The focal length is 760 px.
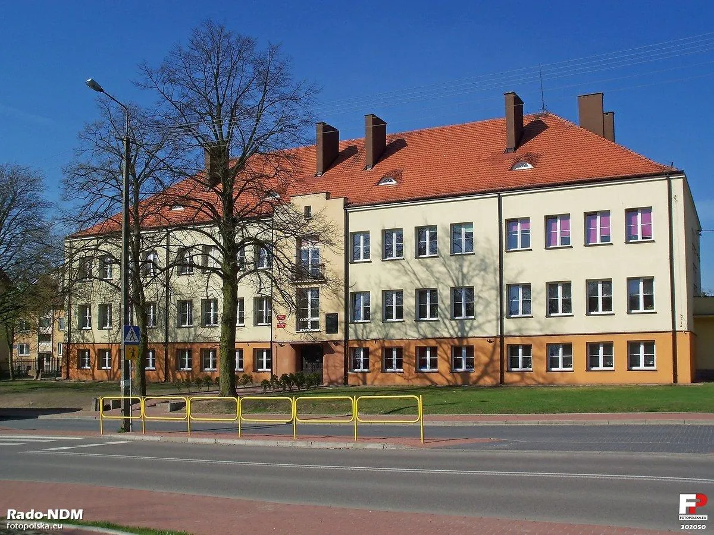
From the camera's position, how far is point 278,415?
2775 centimetres

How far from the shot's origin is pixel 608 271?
37062 millimetres

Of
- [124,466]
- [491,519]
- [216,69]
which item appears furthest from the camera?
[216,69]

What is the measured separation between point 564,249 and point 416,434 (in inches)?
812

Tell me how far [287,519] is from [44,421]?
84.5 ft

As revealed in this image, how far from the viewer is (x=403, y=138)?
159 ft

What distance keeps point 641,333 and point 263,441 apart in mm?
23217

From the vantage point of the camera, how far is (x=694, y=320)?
39.7 metres

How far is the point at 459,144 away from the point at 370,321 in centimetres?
1192

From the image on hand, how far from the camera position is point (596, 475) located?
1209cm

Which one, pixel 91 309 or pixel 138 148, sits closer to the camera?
pixel 138 148

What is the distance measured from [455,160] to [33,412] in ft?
85.0

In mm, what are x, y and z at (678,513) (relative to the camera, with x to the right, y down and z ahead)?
(3757, 2874, 8930)

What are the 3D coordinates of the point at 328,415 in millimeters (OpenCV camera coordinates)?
(-993, 5216, 26859)

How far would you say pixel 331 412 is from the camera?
2781cm

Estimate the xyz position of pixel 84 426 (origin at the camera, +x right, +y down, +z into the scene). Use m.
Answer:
(-9.98, 5.84, 28.03)

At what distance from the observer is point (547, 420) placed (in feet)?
72.3

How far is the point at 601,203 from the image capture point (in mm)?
37250

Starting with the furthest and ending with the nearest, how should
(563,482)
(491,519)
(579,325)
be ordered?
(579,325), (563,482), (491,519)

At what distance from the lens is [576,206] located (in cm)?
3784

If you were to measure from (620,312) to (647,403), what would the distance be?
40.6 ft

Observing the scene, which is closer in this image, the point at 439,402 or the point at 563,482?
the point at 563,482

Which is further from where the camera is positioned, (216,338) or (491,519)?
(216,338)
